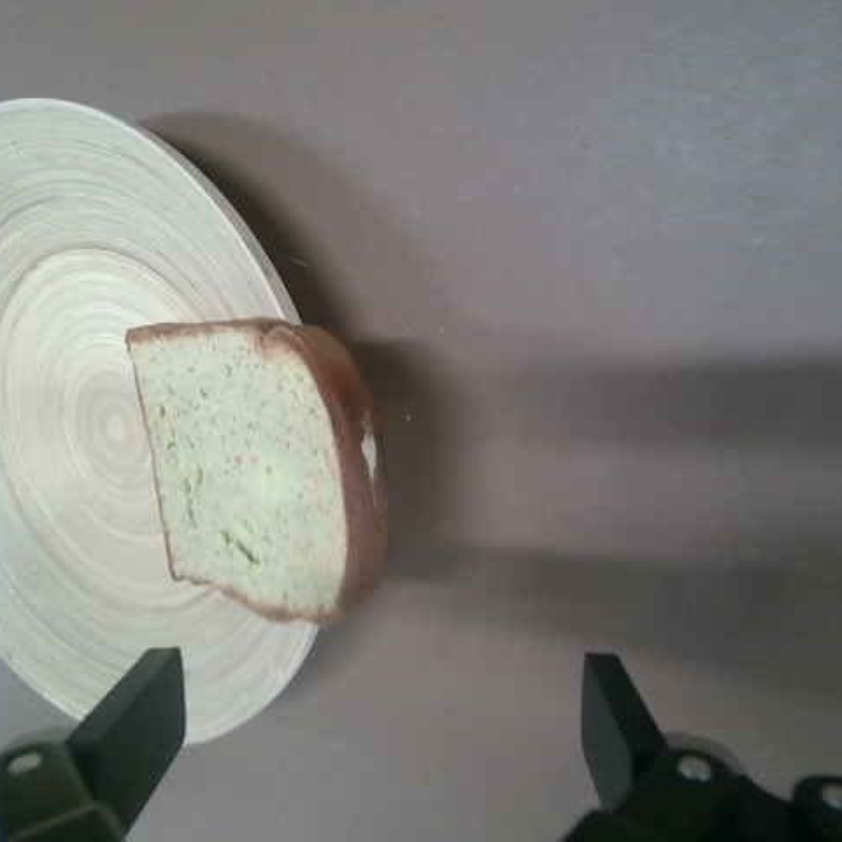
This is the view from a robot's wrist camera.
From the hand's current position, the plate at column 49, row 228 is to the left.
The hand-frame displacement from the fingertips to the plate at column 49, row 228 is 17 centimeters left, 13 centimeters up and 17 centimeters forward.
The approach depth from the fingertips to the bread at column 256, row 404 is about 7 centimeters.
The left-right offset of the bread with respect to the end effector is 5 centimeters left.
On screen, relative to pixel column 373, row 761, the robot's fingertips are higher.
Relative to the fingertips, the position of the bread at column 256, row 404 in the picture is higher.
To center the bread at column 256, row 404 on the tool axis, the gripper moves 5 centimeters left and 6 centimeters up.
